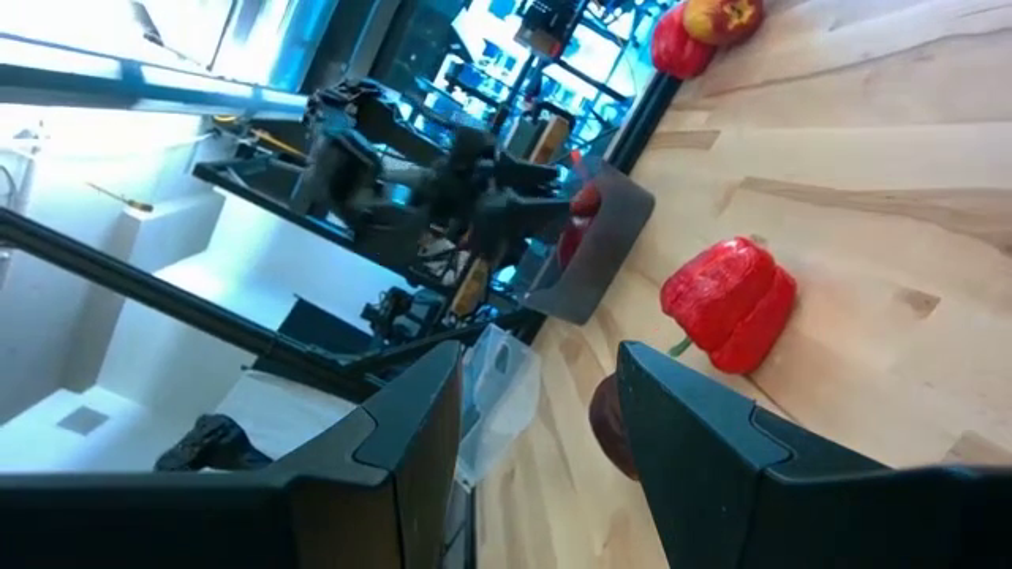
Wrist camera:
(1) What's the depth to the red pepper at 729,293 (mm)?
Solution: 307
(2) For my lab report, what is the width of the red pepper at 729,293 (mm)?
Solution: 68
